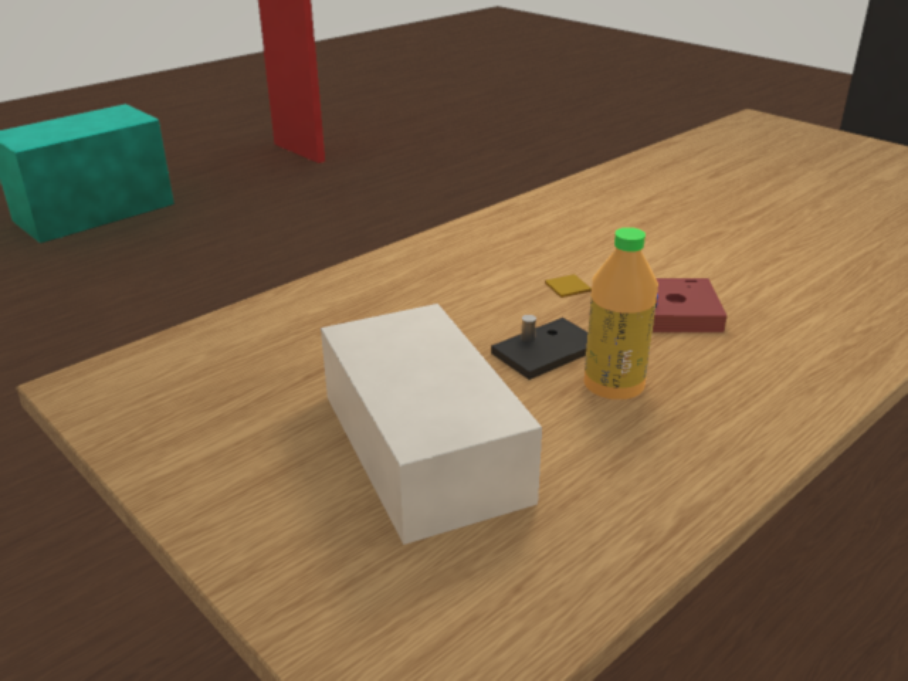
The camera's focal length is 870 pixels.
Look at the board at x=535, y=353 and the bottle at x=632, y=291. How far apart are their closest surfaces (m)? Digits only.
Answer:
0.025
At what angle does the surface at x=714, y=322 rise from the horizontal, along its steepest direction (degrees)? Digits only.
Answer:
88
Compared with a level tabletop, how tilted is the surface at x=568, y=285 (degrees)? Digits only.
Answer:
2
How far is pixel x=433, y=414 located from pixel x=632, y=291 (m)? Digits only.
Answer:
0.250
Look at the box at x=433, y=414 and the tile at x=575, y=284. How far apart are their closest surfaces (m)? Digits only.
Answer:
0.232
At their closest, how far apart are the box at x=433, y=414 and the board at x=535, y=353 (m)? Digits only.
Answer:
0.071
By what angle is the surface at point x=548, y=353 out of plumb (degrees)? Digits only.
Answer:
89
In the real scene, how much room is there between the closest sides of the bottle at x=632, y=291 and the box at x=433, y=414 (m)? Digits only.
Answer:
0.137
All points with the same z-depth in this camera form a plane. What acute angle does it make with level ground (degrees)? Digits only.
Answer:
59
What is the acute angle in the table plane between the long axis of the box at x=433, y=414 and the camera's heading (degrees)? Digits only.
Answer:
23
